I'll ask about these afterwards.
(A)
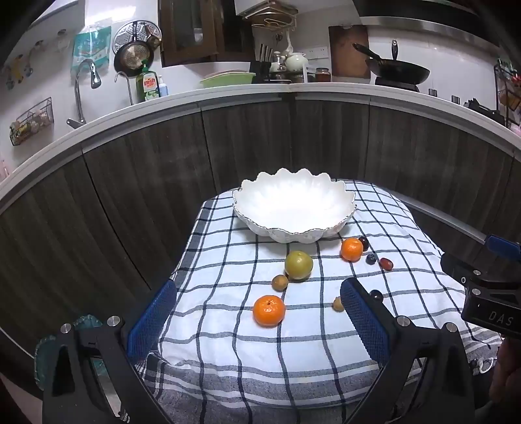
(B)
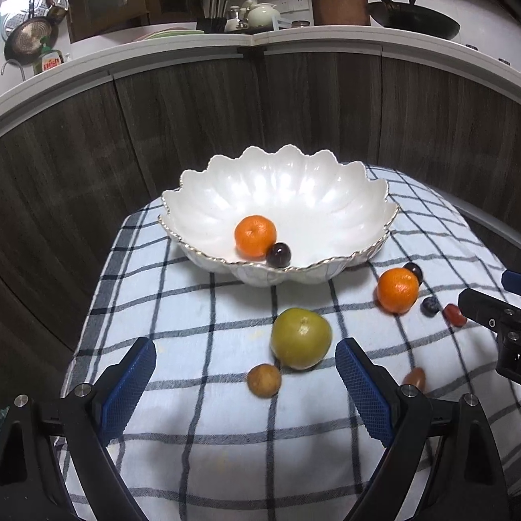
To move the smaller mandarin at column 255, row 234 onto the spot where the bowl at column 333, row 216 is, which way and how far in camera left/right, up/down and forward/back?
Right 11.1 cm, up 3.8 cm, forward 6.3 cm
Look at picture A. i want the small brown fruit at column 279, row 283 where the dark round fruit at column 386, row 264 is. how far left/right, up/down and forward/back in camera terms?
Right 20.3 cm, up 1.8 cm, forward 0.4 cm
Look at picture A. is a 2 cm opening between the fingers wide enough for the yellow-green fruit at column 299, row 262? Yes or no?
No
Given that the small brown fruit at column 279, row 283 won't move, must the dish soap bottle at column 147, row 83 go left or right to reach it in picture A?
Right
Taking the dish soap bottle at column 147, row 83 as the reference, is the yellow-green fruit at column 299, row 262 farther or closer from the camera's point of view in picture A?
Closer
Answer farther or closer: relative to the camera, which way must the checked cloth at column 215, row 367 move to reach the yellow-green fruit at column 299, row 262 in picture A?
Farther
